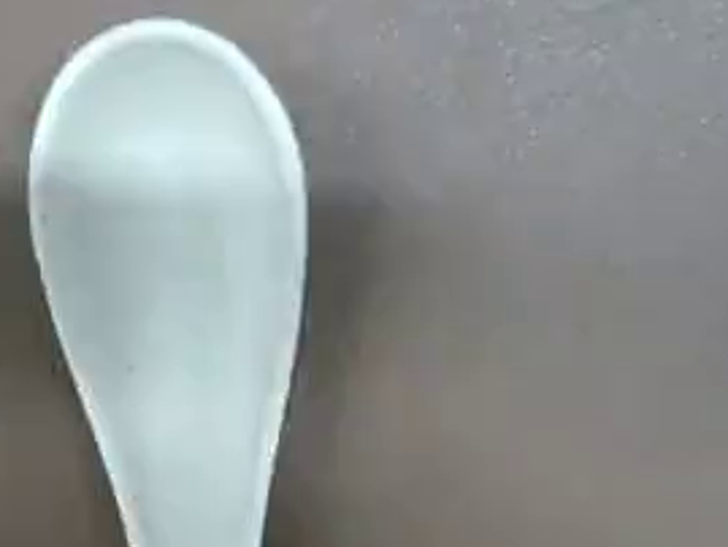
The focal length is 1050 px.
please estimate depth for the white spoon at [174, 288]
approximately 13.8 cm
Of the two, the spot at [650, 515] and the spot at [201, 345], which one is farther back?
the spot at [650, 515]
If I'm looking through this camera, how far away is the spot at [420, 23]?
approximately 15.1 cm
